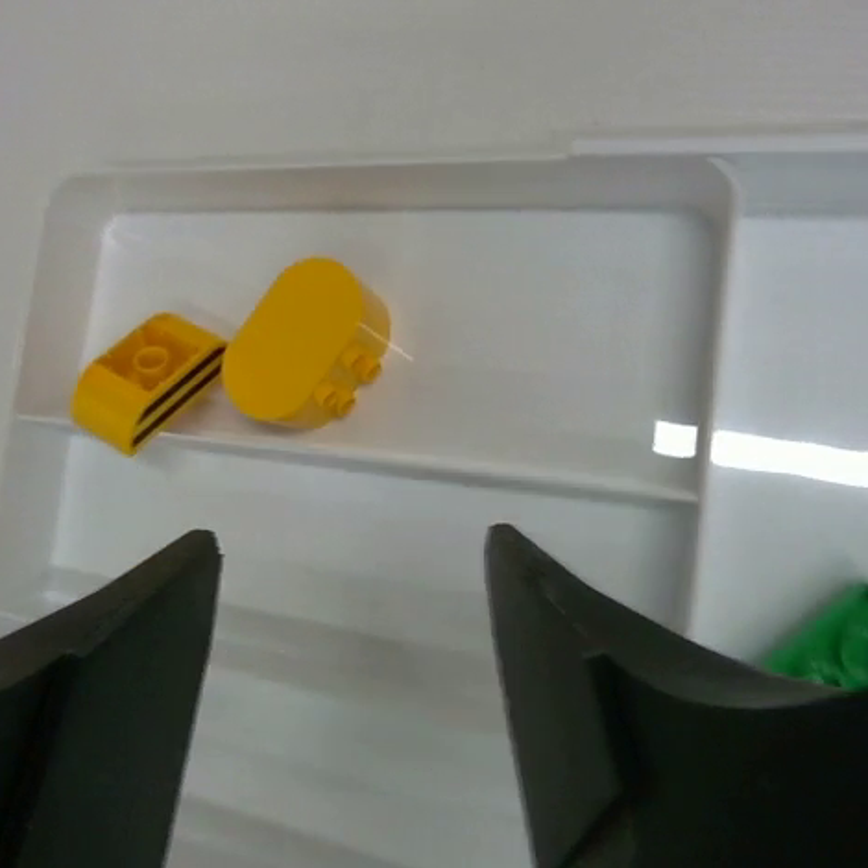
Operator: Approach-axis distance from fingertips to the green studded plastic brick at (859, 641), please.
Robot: 1.0 centimeters or so.
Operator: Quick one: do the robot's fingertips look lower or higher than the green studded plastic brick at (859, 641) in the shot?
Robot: In the shot, the robot's fingertips appear higher than the green studded plastic brick at (859, 641).
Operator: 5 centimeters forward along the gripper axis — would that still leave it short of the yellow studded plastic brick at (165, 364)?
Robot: yes
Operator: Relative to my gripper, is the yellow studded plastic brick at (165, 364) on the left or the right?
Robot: Left!
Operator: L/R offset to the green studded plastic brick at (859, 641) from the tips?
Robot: Approximately 14.7 centimeters right.
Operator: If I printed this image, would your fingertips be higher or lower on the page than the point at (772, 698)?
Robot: In the image, the fingertips appear higher than the point at (772, 698).
